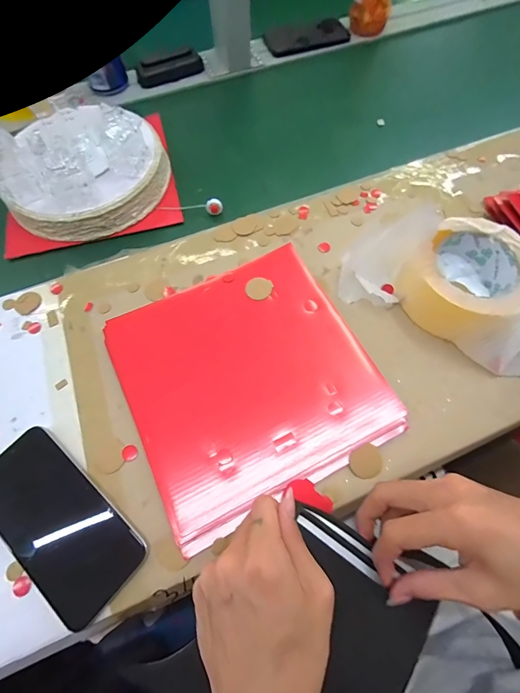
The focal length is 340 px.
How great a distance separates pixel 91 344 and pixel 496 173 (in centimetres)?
54.3

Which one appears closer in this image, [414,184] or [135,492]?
[135,492]

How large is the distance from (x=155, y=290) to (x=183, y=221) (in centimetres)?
11.2

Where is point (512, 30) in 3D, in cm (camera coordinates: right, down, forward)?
(53.6, -67.1, 71.1)

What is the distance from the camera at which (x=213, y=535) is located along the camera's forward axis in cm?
27.3

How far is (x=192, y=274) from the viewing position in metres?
0.39

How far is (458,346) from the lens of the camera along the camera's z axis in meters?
0.34

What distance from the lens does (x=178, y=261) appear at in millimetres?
398

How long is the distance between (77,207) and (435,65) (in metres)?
0.74

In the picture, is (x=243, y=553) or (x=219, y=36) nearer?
(x=243, y=553)

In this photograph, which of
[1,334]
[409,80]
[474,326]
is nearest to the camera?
[474,326]

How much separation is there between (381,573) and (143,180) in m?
0.47

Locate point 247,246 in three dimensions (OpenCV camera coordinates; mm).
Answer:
(-15, -121, 405)

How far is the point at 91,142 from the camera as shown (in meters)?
0.40

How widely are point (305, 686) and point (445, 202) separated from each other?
0.48 meters

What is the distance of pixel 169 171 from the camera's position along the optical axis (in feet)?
1.49

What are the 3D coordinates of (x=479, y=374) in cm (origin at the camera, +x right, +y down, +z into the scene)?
(21.6, 2.8, 32.9)

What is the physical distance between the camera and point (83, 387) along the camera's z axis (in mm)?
336

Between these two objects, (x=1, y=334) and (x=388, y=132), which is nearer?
(x=1, y=334)

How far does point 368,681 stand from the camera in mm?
239

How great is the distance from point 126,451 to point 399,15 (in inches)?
36.13

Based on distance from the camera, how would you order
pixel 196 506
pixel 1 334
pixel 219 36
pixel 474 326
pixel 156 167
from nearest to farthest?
pixel 196 506
pixel 474 326
pixel 1 334
pixel 156 167
pixel 219 36

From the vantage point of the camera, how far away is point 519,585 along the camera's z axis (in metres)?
0.19
